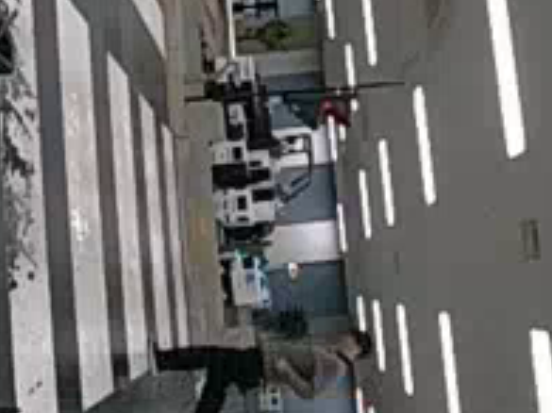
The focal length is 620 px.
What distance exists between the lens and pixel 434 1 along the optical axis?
5.840 metres

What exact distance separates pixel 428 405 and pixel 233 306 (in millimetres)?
3520

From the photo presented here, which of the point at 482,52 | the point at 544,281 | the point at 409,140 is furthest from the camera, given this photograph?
the point at 409,140

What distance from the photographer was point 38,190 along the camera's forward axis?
8.900 feet

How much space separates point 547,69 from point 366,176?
23.024ft

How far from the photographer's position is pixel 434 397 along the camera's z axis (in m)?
7.034

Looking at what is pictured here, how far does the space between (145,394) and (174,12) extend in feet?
13.947

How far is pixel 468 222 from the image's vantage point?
5.410 m

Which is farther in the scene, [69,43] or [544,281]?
[544,281]

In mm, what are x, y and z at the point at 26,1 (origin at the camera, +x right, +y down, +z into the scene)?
(-1144, -940, 2800)

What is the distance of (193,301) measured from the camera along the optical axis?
22.103 feet

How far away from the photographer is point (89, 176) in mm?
3468

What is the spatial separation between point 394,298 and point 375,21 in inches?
154.85

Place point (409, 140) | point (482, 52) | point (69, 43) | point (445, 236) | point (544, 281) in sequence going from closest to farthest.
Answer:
point (69, 43) → point (544, 281) → point (482, 52) → point (445, 236) → point (409, 140)

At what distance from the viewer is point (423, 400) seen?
7.712 meters

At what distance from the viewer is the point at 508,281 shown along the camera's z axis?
4586mm

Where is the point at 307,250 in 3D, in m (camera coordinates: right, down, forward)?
(0.696, 1.030, 14.278)

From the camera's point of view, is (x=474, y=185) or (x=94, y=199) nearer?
(x=94, y=199)

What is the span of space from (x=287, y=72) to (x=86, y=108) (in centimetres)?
948.5

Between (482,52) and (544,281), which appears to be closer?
(544,281)

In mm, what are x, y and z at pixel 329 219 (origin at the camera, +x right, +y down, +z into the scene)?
(1215, 310, 14306)

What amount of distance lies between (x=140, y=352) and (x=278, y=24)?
31.948 ft

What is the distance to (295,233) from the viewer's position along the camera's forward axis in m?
14.391
